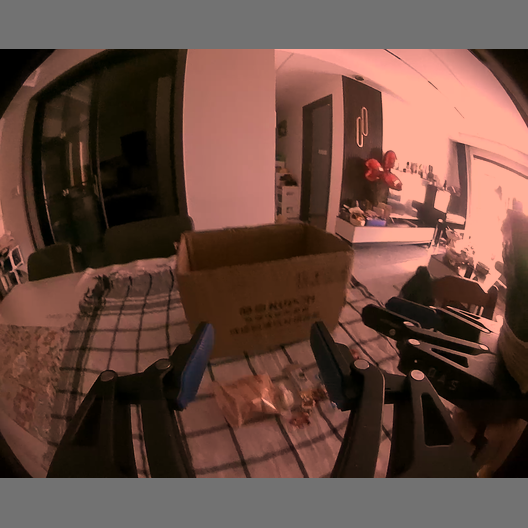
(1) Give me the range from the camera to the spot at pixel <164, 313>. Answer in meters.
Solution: 0.367 m
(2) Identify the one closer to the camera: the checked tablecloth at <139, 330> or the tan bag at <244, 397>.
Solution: The tan bag
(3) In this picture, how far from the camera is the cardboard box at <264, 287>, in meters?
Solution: 0.235 m
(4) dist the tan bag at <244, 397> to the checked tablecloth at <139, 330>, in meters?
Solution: 0.249 m
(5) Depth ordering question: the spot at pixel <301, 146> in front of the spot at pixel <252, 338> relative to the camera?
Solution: No
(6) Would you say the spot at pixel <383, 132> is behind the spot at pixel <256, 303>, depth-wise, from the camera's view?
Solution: Yes
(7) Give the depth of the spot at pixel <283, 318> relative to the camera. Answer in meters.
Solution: 0.271 m
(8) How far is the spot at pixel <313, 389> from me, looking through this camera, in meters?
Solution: 0.229 m
